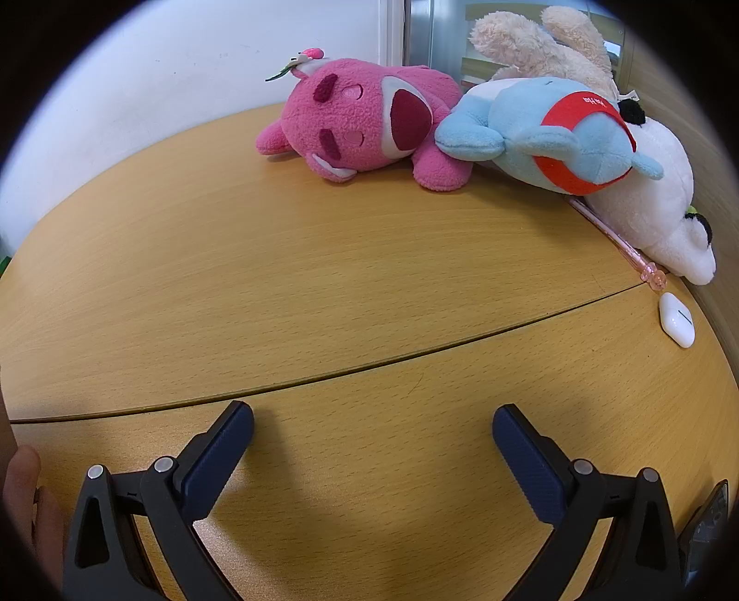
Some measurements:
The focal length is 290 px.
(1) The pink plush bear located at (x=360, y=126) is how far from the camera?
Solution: ~0.195 meters
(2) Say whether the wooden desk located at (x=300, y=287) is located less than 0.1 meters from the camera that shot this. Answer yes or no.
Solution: no
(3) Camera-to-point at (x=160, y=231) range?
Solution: ~0.198 meters
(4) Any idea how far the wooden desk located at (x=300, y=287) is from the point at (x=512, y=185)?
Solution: ~0.229 meters
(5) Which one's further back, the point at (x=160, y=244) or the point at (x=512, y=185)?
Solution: the point at (x=512, y=185)
